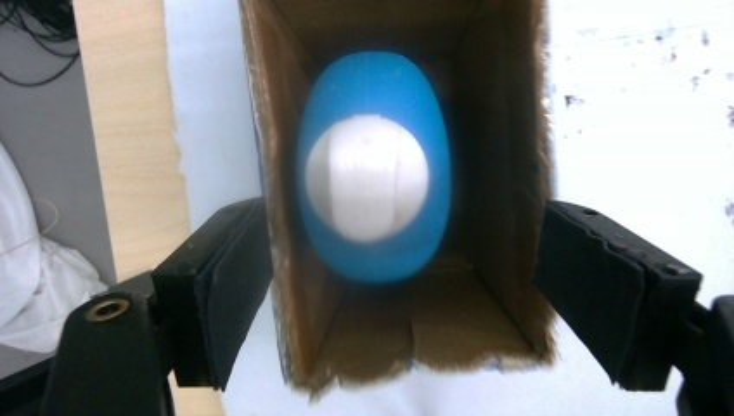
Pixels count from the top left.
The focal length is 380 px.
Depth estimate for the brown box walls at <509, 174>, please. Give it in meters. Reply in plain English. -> Around 0.152 m.
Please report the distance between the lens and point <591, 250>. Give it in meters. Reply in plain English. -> Point <591, 250> sits about 0.078 m away.
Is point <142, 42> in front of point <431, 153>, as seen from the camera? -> no
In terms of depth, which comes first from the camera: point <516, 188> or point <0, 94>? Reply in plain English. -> Should be point <516, 188>.
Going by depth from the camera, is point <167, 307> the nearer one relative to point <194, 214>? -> yes
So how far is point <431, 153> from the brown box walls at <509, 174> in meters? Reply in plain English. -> Estimated: 0.051 m.
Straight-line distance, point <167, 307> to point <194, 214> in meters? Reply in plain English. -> The distance is about 0.266 m.
